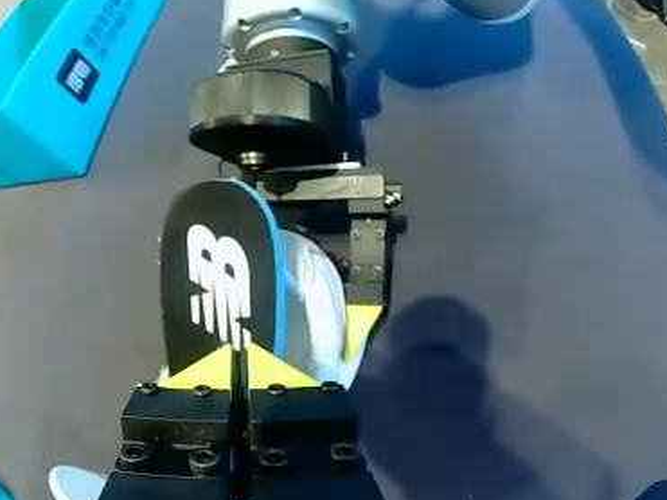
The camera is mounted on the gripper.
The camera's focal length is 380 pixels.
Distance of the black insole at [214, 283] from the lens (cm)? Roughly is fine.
16 centimetres
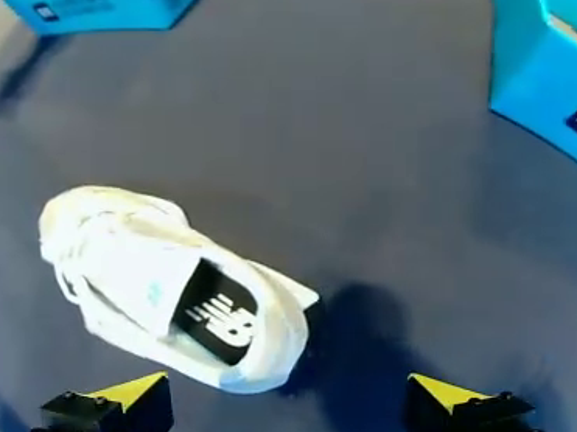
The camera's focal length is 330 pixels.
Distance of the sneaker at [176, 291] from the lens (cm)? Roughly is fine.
19 centimetres
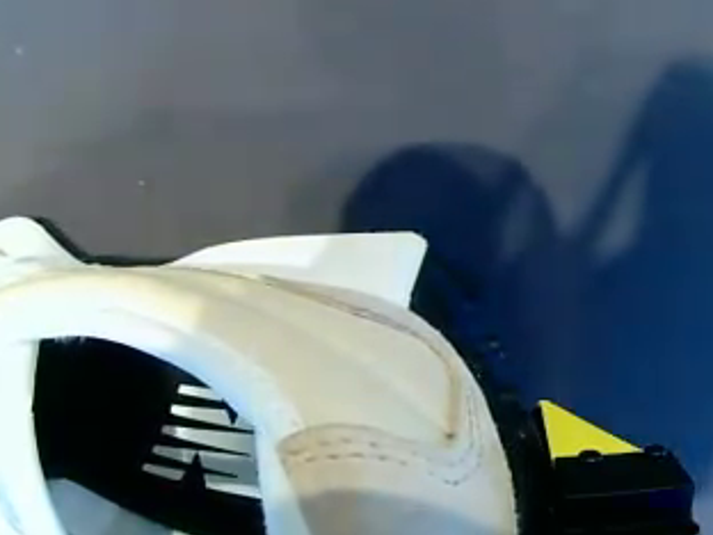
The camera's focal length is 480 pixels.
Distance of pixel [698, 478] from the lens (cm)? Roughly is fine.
15 centimetres
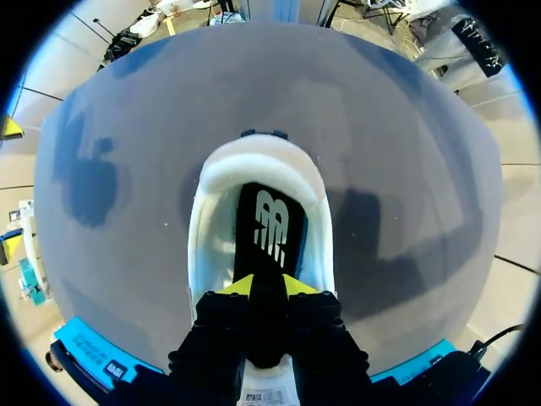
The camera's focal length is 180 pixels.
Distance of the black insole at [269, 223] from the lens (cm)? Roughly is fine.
13 centimetres
